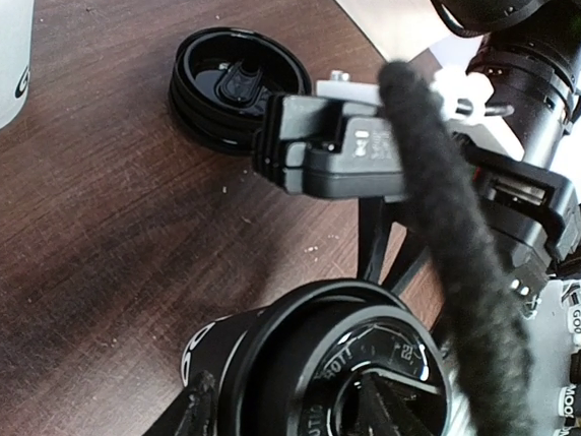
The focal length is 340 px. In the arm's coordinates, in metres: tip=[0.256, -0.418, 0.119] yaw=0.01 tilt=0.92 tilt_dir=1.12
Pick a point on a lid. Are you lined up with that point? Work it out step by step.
Lid: pixel (229, 69)
Going straight down, the gripper lands at: (287, 389)
Gap right in the picture ≈ -0.004 m
Gap up in the picture ≈ 0.185 m
Picture right, in the arm's axes = (cos(yaw), sin(yaw)) = (cos(0.01), sin(0.01)) = (1.000, 0.010)
Picture up, in the arm's axes = (-sin(yaw), cos(yaw)) = (-0.010, 1.000)
Move = gap right × picture right + gap up × picture up = -0.004 × (1.000, 0.010) + 0.185 × (-0.010, 1.000) = (-0.006, 0.185) m
Goal = tip + move = (0.256, -0.418) + (-0.006, 0.185) = (0.250, -0.233) m
Length of the move = √((-0.006)² + 0.185²) = 0.185 m
Lined up (within 0.02 m)? 0.185 ≥ 0.02, so no
